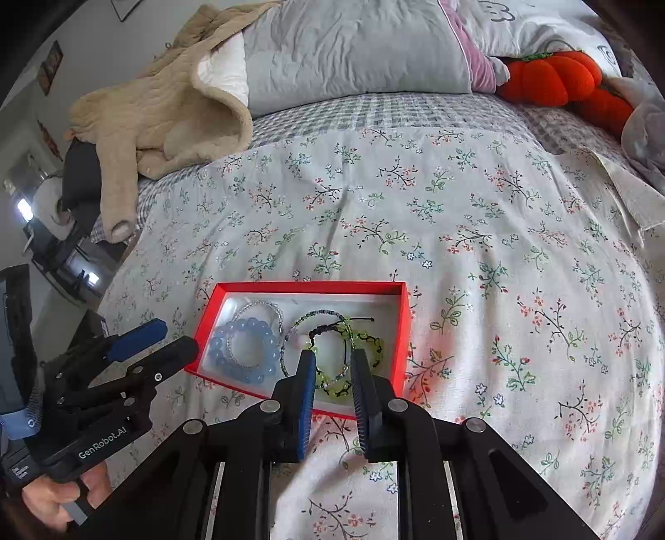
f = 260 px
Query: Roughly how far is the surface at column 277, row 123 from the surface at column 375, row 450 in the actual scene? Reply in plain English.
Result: roughly 63.9 centimeters
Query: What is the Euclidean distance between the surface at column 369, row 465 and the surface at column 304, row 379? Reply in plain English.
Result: About 11.9 centimeters apart.
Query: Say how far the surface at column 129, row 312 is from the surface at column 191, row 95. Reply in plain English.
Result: ~74.5 centimeters
